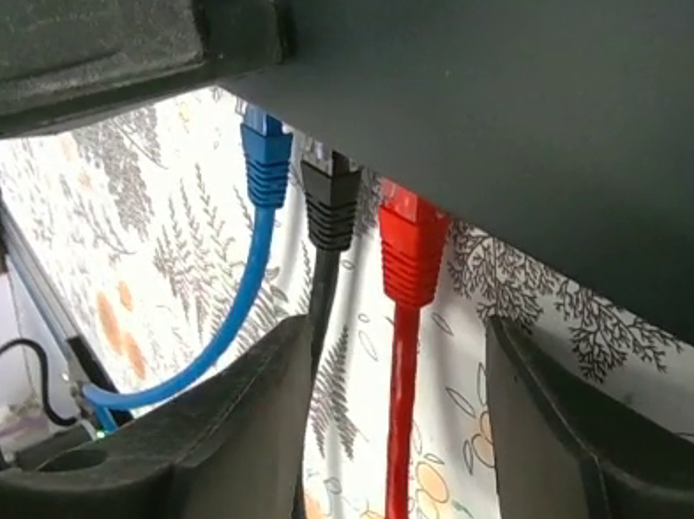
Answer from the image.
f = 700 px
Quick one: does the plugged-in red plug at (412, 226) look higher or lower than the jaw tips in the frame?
higher
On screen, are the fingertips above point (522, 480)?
yes
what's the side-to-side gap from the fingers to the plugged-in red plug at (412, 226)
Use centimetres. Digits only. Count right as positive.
0.3
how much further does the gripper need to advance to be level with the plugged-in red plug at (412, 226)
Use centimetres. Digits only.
1.1
